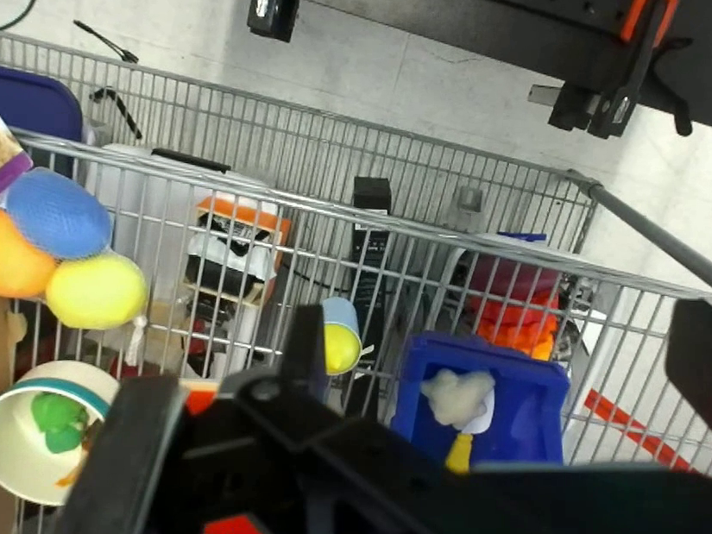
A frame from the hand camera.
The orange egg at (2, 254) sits 52.2 centimeters from the camera.
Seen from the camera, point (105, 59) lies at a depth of 105.8 centimeters.
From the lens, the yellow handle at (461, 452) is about 61.7 centimeters away.
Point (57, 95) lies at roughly 91.2 centimeters from the camera.
